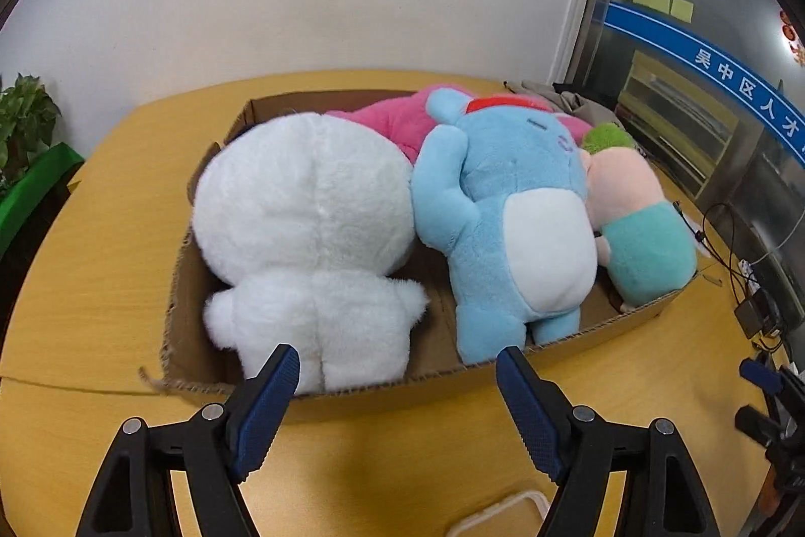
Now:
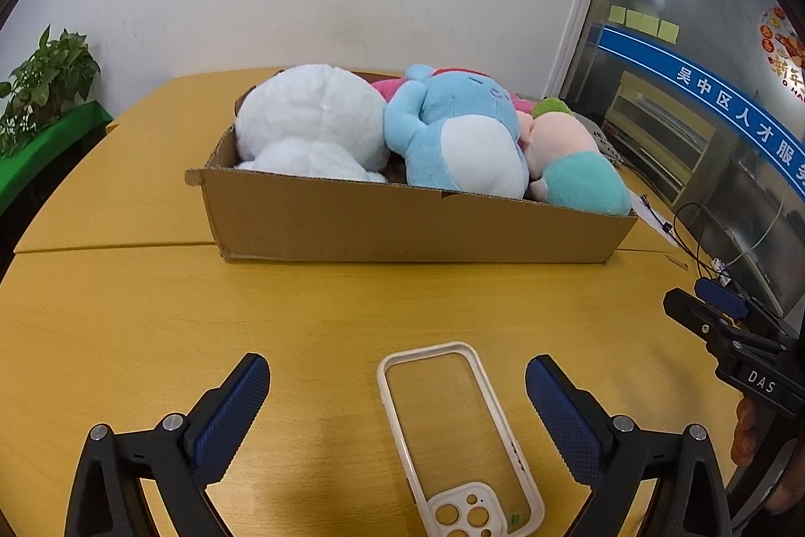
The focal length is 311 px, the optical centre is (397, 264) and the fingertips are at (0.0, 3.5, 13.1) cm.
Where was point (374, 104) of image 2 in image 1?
[398, 180]
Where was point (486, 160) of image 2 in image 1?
[566, 265]
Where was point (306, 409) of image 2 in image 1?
out of view
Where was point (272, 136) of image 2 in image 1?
[248, 265]
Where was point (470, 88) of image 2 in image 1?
[534, 141]
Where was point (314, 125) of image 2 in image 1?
[310, 248]
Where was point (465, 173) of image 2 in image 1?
[540, 290]
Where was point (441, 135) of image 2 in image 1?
[503, 230]
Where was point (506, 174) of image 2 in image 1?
[585, 274]
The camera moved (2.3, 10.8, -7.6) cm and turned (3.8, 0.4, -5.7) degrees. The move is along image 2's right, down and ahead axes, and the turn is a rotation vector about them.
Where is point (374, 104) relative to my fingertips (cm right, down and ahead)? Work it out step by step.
In image 1: (398, 180)
Lens distortion: too large to triangulate
Depth ≈ 25.4 cm
Right of the camera ≈ -2.1 cm
Down from the camera ≈ -14.5 cm
From the fingertips = (right, down, depth) - fingertips = (-2.1, -14.5, 25.4) - (0.0, 3.5, 13.1) = (-2.1, -18.0, 12.3) cm
Between the fingers? no
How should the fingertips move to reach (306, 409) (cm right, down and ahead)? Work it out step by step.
In image 1: out of view, so can't triangulate
Depth ≈ 17.1 cm
Right of the camera ≈ -5.6 cm
Down from the camera ≈ 9.0 cm
From the fingertips = (right, down, depth) - fingertips = (-5.6, 9.0, 17.1) - (0.0, 3.5, 13.1) = (-5.6, 5.5, 4.0) cm
Between the fingers? no
